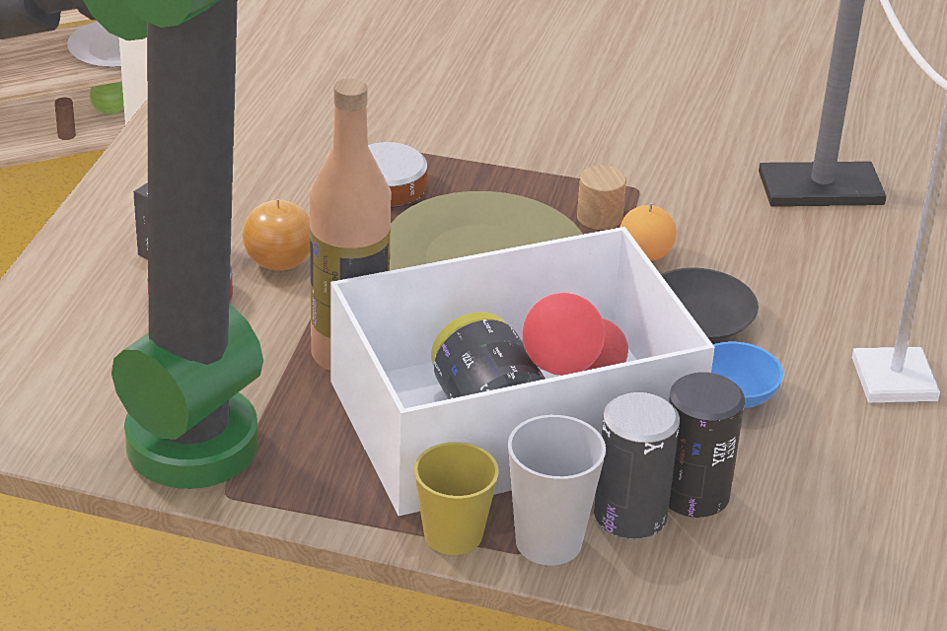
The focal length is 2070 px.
The distance from the bottle at x=345, y=213 to the can at x=705, y=443 is 1.3 ft.
In camera coordinates, the can at x=705, y=443 has a depth of 5.9 ft.
The camera is separated from the spot at x=398, y=159 by 7.4 ft.
Out of the bottle at x=345, y=213 and the spot at x=501, y=57, the one further from the camera is the spot at x=501, y=57.
The bowl at x=713, y=300 is at a depth of 7.0 ft.
In camera coordinates, the spot at x=459, y=226 has a depth of 7.3 ft.
Of the spot at x=216, y=409 and the spot at x=45, y=218, nearest the camera position is the spot at x=216, y=409.
